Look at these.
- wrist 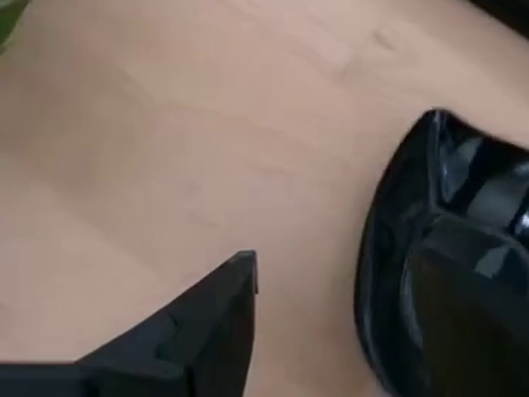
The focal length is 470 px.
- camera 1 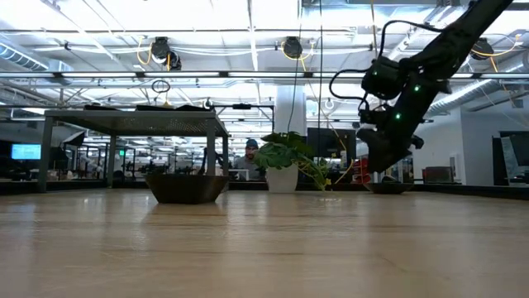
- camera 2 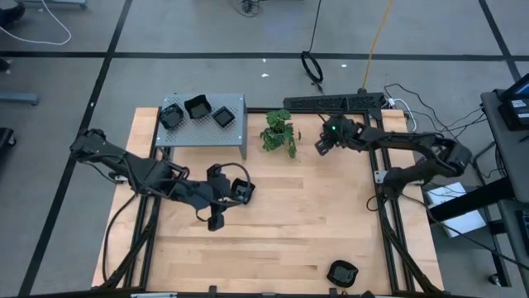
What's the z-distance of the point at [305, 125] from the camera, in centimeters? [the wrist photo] 17.0 cm
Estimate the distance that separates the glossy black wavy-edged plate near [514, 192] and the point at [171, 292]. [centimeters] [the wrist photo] 11.2 cm
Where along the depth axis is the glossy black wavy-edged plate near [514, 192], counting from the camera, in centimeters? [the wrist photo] 13.9 cm
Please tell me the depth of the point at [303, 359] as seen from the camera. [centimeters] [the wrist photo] 14.9 cm
